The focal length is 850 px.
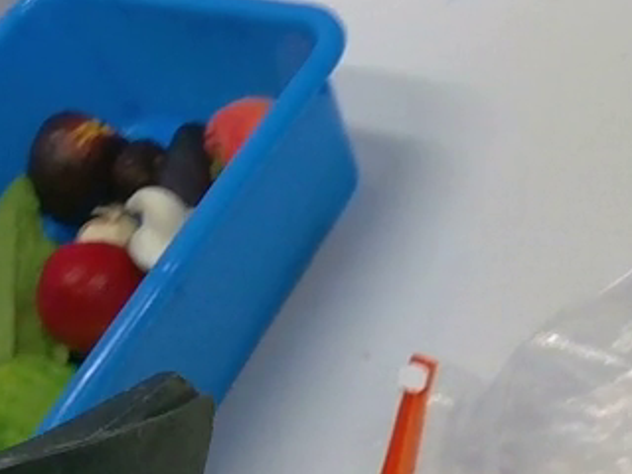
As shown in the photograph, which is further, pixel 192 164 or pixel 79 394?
pixel 192 164

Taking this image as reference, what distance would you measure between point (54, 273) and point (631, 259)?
14.08 inches

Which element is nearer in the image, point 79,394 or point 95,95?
point 79,394

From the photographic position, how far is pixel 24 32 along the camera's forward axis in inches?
26.87

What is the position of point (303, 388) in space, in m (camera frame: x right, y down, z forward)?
(-0.006, 0.092, 0.520)

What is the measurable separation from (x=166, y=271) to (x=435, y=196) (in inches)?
7.76

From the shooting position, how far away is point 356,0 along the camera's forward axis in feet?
2.373

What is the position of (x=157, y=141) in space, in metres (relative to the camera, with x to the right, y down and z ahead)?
(-0.121, -0.074, 0.705)

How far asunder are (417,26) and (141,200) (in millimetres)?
257

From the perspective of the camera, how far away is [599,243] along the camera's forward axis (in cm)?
48.8

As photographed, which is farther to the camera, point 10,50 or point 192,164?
point 10,50

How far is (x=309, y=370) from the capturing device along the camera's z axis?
526 mm

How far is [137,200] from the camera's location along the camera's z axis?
0.583m

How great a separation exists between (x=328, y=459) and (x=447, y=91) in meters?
0.281

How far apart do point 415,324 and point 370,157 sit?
149 millimetres

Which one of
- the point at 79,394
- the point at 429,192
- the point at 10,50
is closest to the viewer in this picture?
the point at 79,394

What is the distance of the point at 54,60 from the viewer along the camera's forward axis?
0.701 meters

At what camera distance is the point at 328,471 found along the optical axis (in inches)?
18.88

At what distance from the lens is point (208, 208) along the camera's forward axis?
0.464 meters

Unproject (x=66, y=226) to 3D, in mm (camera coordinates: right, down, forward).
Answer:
(-184, -7, 678)

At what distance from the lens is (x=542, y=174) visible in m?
0.536

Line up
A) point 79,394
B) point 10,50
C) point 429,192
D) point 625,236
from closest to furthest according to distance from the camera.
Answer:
point 79,394
point 625,236
point 429,192
point 10,50

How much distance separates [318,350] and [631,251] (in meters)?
0.198
